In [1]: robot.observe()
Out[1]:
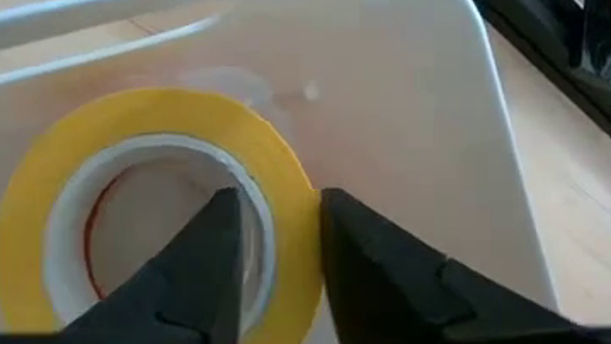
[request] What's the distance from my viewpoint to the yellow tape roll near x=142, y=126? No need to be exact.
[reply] 11cm
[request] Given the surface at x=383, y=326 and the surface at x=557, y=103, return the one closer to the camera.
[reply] The surface at x=383, y=326
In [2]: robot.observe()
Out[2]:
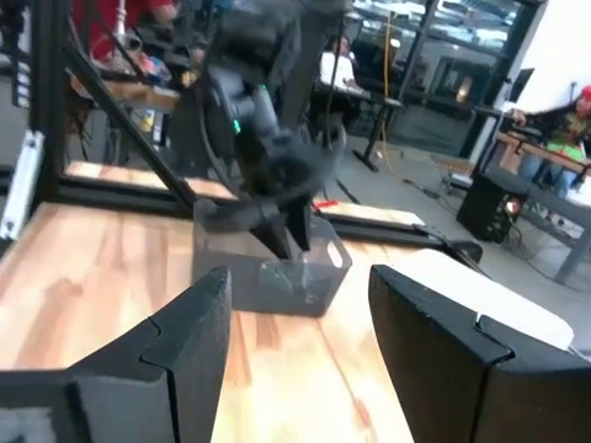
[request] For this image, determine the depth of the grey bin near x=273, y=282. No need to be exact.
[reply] 47cm
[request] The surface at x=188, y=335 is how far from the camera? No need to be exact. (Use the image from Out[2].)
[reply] 7cm
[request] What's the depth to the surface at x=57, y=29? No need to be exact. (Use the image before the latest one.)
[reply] 10cm
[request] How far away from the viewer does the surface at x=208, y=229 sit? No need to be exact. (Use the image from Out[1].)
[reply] 9cm
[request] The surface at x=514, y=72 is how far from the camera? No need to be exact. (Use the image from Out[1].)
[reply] 24cm
